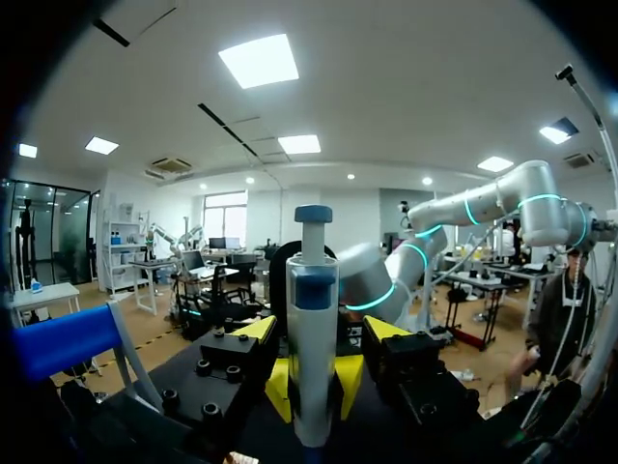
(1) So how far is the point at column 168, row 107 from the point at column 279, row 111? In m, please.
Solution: Approximately 1.379 meters
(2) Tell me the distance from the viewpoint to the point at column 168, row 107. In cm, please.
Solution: Approximately 147.9 centimeters
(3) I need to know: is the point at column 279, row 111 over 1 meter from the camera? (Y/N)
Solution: Y
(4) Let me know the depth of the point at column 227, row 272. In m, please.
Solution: Approximately 2.220 meters
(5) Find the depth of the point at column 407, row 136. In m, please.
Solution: Approximately 2.564 meters
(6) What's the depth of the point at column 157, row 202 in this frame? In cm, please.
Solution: Approximately 398.2 centimeters
